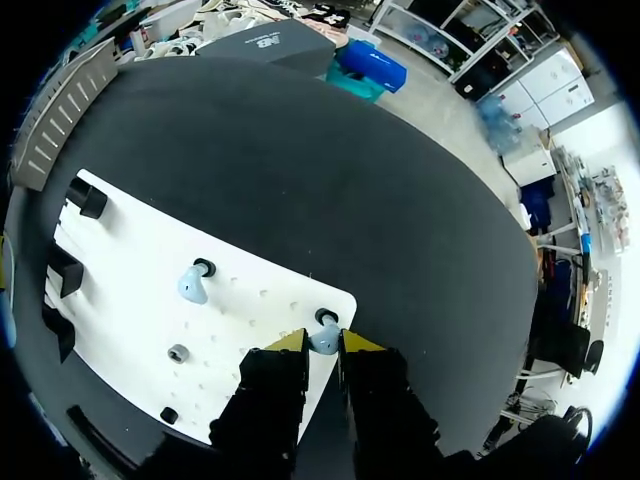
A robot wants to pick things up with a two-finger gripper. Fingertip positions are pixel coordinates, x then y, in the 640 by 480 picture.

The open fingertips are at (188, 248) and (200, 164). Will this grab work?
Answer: No

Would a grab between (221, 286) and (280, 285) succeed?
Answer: No

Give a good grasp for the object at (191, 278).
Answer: [[199, 229], [210, 331]]

